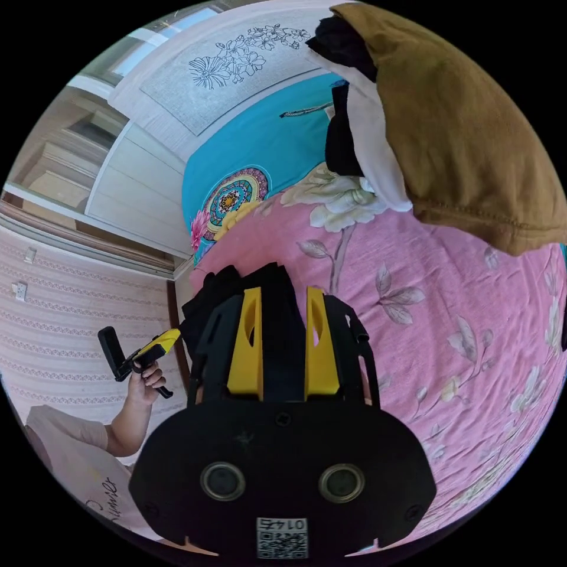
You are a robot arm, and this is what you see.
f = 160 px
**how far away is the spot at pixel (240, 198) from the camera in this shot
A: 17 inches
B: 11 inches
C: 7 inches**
B

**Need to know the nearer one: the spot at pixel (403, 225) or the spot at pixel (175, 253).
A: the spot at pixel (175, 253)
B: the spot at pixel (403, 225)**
B

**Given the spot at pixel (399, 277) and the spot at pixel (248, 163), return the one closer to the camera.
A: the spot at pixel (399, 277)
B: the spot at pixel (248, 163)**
A

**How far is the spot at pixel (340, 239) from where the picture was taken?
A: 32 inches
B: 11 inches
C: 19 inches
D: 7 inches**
D

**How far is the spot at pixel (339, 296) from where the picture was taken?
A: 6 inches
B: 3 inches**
A

